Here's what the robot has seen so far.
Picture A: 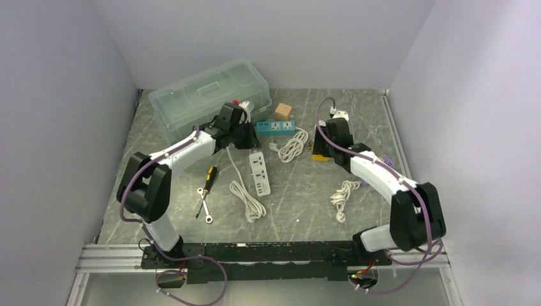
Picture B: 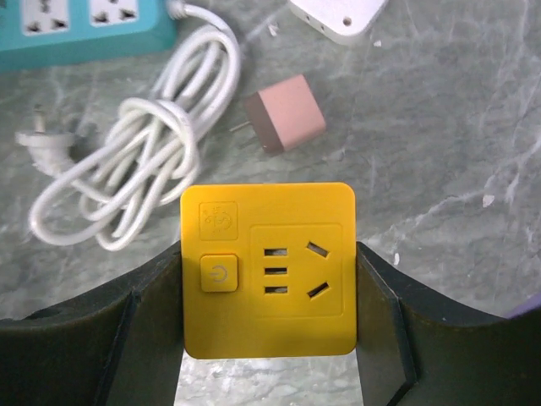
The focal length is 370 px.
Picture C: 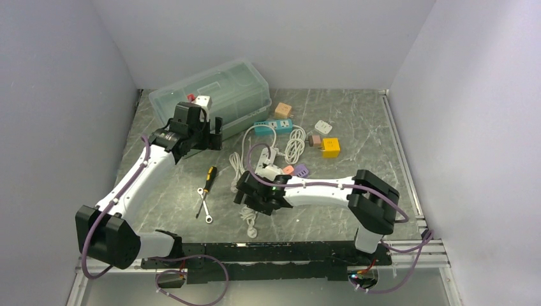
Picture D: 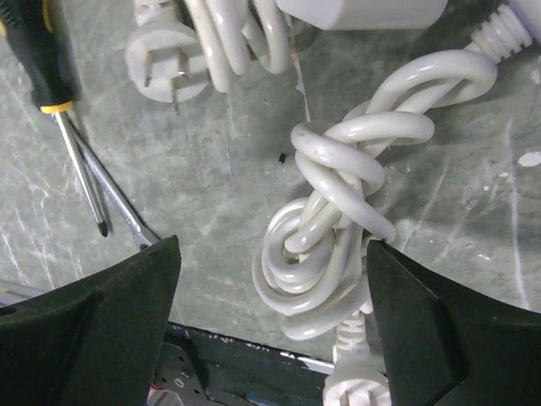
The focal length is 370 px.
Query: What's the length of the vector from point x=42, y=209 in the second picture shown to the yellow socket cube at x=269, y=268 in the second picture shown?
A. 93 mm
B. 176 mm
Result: B.
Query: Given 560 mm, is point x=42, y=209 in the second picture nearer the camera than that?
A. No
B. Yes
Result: B.
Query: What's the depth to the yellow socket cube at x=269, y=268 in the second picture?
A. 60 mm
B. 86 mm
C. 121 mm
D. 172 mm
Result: C.
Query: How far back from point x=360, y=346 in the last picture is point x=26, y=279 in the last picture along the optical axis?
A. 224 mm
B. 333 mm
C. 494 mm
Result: A.
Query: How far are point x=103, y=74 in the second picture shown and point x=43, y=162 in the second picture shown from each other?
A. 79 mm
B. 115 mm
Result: A.
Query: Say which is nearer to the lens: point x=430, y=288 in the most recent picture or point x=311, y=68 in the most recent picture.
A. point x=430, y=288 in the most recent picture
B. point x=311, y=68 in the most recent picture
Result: A.
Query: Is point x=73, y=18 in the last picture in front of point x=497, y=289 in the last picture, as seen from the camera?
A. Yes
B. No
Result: B.
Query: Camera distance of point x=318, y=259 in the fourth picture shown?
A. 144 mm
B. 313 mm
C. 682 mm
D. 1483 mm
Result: A.
